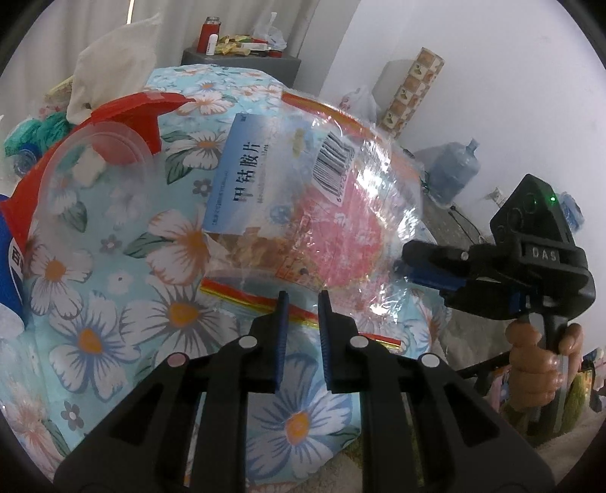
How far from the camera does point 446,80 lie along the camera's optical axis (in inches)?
38.83

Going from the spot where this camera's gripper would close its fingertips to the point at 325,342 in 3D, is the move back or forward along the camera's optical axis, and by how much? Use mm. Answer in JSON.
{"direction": "back", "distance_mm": 50}

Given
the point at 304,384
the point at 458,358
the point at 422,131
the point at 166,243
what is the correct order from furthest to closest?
the point at 422,131
the point at 458,358
the point at 166,243
the point at 304,384

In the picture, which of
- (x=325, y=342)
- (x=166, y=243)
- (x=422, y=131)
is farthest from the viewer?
(x=422, y=131)

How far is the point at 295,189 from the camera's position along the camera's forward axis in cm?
14.0

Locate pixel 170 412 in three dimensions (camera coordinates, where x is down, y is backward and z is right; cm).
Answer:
(4.4, -4.1, -3.5)

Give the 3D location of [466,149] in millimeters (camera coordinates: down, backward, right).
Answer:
(-544, -1043, 950)

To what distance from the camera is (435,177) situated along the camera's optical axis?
123.1 centimetres

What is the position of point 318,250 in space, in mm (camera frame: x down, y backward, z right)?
(5, -132, 8)

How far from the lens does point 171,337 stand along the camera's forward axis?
0.337 feet

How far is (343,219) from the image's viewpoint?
14.4 cm

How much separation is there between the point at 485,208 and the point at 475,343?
932mm

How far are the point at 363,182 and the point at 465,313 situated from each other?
104.2 cm

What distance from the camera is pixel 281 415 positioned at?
0.308ft

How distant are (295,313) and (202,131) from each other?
0.200m

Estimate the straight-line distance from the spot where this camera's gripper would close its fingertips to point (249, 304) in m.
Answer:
0.031

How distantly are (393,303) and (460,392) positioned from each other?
0.384ft

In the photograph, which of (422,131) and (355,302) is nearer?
(355,302)

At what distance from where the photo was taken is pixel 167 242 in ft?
0.437

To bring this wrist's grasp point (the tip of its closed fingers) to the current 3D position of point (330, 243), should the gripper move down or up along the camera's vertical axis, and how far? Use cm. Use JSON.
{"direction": "up", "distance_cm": 3.4}

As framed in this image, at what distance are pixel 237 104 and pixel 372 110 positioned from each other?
1.349 meters

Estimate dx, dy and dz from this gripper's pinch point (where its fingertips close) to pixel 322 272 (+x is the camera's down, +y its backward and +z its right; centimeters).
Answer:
(-1.8, -0.1, 1.1)

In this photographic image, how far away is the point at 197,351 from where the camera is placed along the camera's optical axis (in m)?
0.104

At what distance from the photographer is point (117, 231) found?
4.81 inches

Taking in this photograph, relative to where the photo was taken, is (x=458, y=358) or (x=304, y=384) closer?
(x=304, y=384)

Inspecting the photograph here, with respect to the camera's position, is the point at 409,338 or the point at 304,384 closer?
the point at 304,384

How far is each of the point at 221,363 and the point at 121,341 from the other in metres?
0.079
